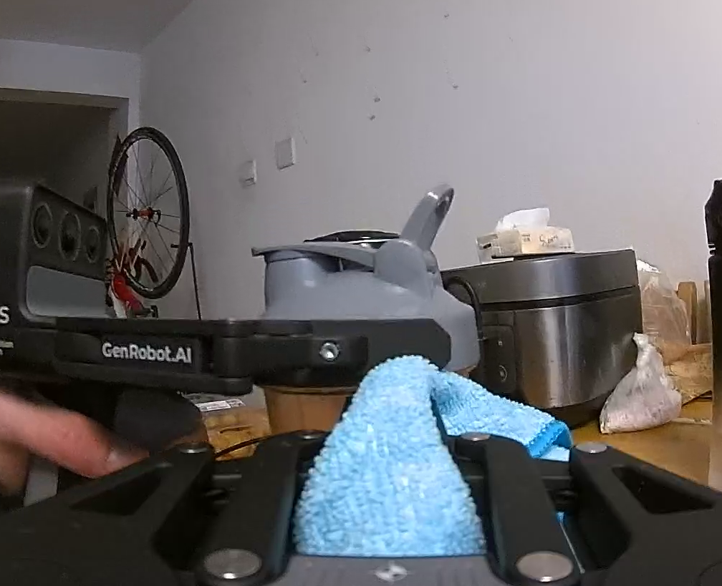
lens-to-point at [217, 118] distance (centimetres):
226.4
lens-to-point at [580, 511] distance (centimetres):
8.1
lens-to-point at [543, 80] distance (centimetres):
121.1
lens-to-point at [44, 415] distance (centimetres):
17.1
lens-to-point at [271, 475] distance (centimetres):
8.1
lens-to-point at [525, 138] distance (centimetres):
127.0
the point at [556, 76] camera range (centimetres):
118.1
